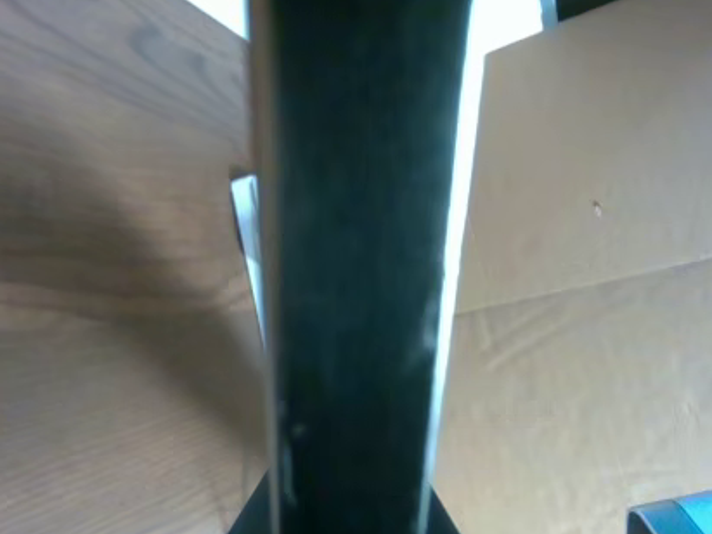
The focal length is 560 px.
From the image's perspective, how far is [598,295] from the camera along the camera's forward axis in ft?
2.863

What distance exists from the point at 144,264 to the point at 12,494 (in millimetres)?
197

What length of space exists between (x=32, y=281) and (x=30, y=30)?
19.2 centimetres

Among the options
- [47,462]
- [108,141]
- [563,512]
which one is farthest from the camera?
[563,512]

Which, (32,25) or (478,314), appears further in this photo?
(478,314)

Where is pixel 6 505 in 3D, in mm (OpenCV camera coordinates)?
(-199, 135, 311)

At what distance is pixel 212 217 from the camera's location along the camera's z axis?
0.564m

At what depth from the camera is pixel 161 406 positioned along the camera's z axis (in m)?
0.440

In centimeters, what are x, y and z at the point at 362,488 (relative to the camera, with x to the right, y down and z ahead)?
(0.1, 2.3, 5.7)

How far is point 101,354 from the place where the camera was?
0.397 m

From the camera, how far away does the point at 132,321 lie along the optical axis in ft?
1.419

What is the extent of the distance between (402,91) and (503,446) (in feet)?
3.210

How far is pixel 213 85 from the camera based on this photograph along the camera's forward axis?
0.629 m

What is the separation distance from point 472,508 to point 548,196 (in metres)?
0.540

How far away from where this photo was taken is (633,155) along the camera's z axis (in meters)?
0.844

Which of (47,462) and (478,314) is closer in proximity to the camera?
(47,462)

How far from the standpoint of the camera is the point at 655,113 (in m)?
0.829

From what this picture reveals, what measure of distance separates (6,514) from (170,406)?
0.150 meters

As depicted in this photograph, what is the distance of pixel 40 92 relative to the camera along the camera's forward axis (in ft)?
1.317

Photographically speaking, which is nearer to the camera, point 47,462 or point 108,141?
point 47,462

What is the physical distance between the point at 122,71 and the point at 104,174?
0.355 ft

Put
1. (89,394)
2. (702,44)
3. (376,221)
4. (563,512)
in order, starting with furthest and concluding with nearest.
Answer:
(563,512) > (702,44) > (89,394) > (376,221)

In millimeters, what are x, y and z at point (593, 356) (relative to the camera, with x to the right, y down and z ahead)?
(367, 138, 878)
